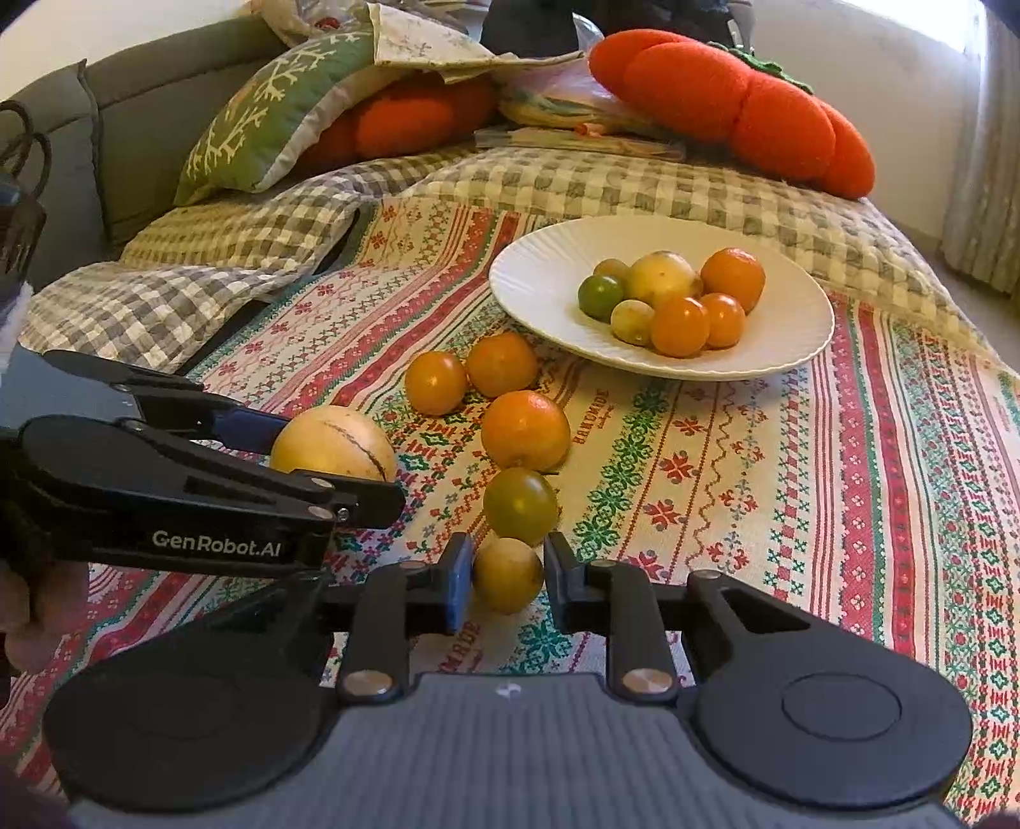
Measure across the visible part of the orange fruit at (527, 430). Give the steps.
Actual size ≈ 3.9 cm
Edges: (481, 424), (570, 437)
Apparent size = sqrt((570 - 481)^2 + (437 - 424)^2) = 90 px
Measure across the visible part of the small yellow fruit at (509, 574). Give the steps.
Actual size ≈ 2.2 cm
Edges: (509, 538), (509, 615)
Apparent size = 615 - 538 = 77 px
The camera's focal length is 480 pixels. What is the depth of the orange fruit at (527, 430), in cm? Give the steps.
Distance = focal length * actual size / apparent size = 480 * 3.9 / 90 = 20.8 cm
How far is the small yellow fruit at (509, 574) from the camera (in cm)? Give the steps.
Distance = focal length * actual size / apparent size = 480 * 2.2 / 77 = 13.7 cm
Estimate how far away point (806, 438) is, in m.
0.221
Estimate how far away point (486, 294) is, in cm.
35.2
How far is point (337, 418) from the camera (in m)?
0.181
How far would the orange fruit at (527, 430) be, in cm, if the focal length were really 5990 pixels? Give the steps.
Distance = focal length * actual size / apparent size = 5990 * 3.9 / 90 = 259.6 cm
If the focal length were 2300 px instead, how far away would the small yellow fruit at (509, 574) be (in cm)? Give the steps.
Distance = focal length * actual size / apparent size = 2300 * 2.2 / 77 = 65.7 cm
